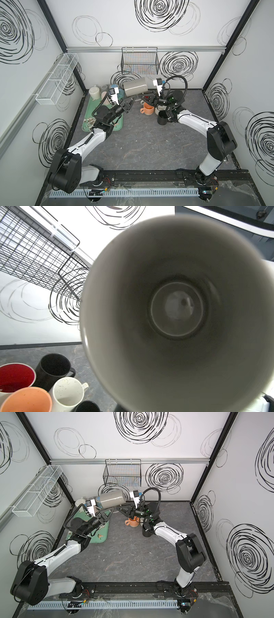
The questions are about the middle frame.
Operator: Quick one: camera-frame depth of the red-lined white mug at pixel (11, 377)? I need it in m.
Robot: 0.325 metres.
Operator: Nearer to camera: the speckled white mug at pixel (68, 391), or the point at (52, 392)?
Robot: The point at (52, 392).
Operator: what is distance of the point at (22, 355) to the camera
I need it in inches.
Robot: 17.4 inches.
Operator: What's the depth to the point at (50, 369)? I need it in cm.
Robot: 40.4 centimetres.
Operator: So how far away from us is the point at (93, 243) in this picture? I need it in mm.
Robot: 469 millimetres.
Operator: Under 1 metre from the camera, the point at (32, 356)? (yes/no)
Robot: Yes.
